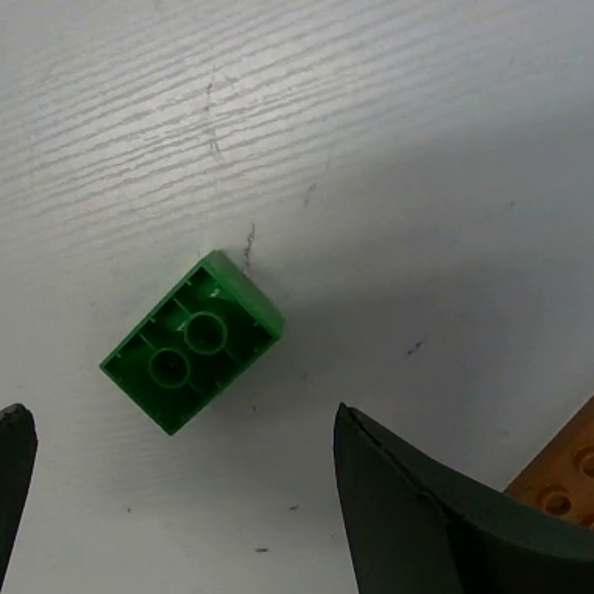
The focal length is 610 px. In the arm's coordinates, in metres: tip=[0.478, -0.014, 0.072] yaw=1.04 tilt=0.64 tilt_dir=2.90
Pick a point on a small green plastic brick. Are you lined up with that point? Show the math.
Small green plastic brick: pixel (214, 325)
Going straight down, the gripper lands at: (215, 375)
Offset right in the picture ≈ 0.000 m
Offset up in the picture ≈ 0.016 m
Picture right, in the arm's axes = (cos(yaw), sin(yaw)) = (cos(1.04), sin(1.04)) = (0.506, 0.862)
Picture up, in the arm's axes = (-sin(yaw), cos(yaw)) = (-0.862, 0.506)
Move = offset right * picture right + offset up * picture up = 0.000 * (0.506, 0.862) + 0.016 * (-0.862, 0.506) = (-0.014, 0.008) m
Goal = tip + move = (0.478, -0.014) + (-0.014, 0.008) = (0.464, -0.006) m
Length of the move = sqrt((-0.014)^2 + 0.008^2) = 0.016 m
Lined up (within 0.02 m)? 0.016 < 0.02, so yes
